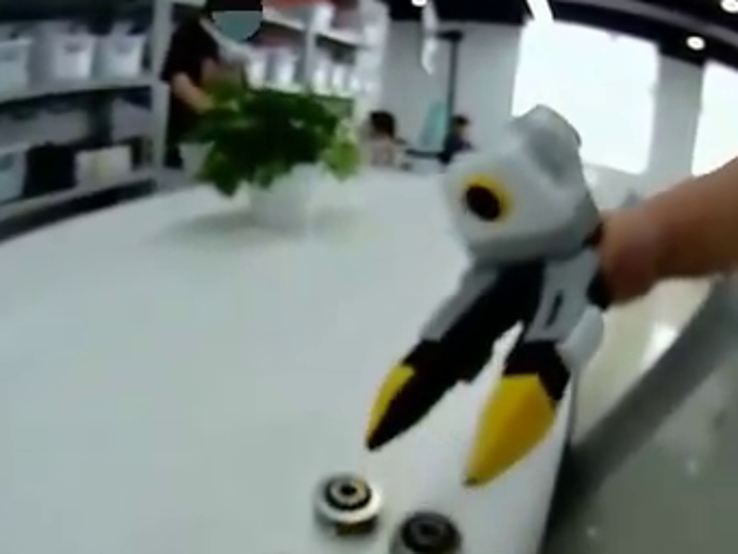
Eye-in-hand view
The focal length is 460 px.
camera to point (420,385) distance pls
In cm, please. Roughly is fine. Depth: 24 centimetres.
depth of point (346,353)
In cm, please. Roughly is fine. Looks like 46 centimetres.
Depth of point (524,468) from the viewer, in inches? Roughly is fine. 12 inches, roughly.
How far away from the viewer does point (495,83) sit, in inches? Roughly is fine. I'd estimate 185 inches.
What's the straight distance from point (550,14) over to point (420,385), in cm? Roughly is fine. Just about 557 centimetres.
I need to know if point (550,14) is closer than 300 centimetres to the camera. No
